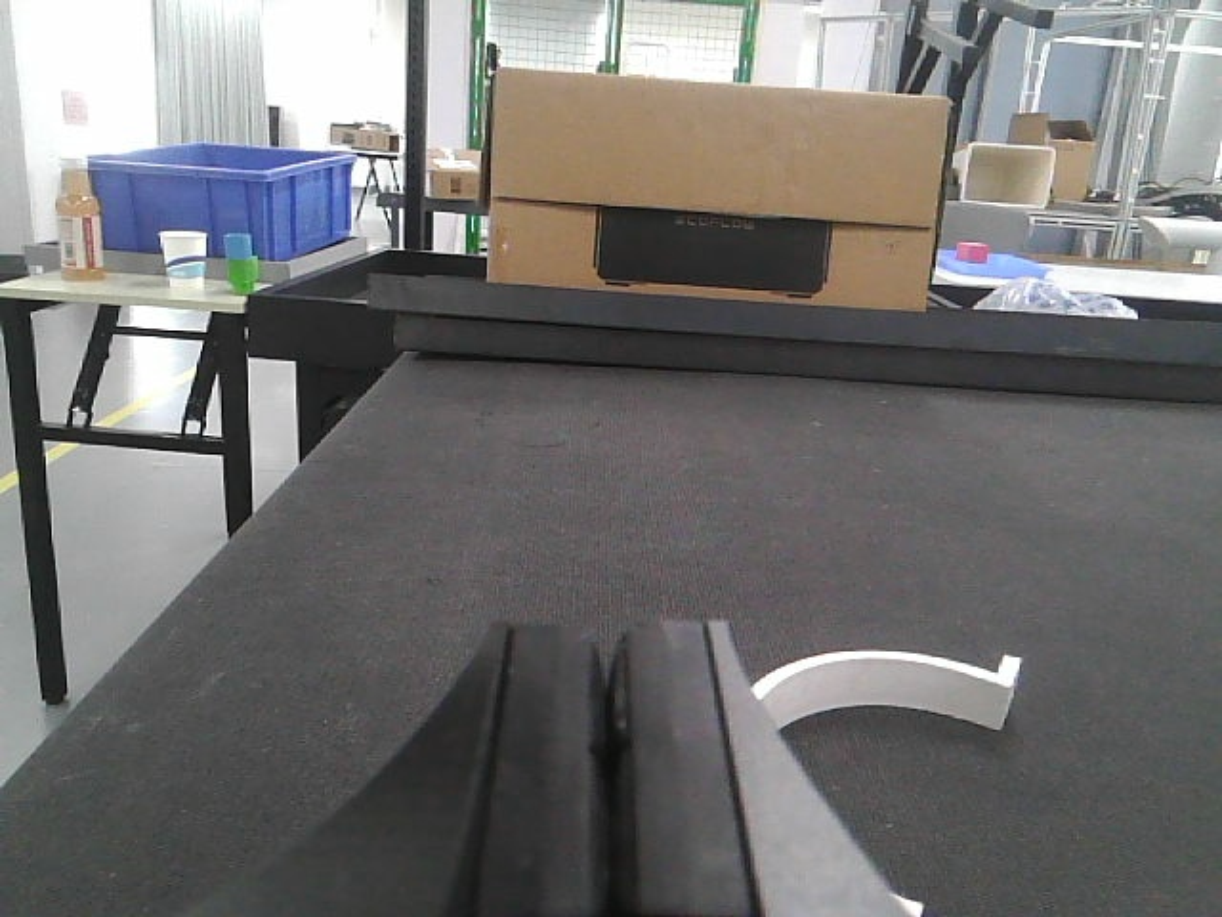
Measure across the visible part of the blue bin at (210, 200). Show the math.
True span ≈ 42.1 cm
Opposite edges: (94, 193), (349, 209)
Apparent span = √((349 − 94)² + (209 − 193)²) = 256 px
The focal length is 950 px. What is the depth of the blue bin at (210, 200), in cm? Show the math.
Depth = focal length × true span / apparent span = 950 × 42.1 / 256 = 156.2 cm
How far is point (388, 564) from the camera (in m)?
0.514
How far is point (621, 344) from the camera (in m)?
0.949
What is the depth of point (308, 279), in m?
1.434
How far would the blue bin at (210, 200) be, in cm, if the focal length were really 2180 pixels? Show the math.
Depth = focal length × true span / apparent span = 2180 × 42.1 / 256 = 358.5 cm
